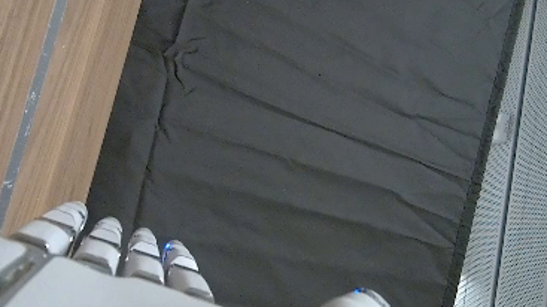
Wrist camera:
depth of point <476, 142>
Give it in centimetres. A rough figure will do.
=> 91 cm.
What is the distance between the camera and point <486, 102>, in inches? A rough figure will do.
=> 37 in.
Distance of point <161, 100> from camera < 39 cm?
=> No.
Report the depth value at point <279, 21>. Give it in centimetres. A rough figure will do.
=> 75 cm.
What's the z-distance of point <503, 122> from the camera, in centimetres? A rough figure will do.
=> 174 cm.
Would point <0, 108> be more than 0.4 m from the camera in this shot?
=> No.
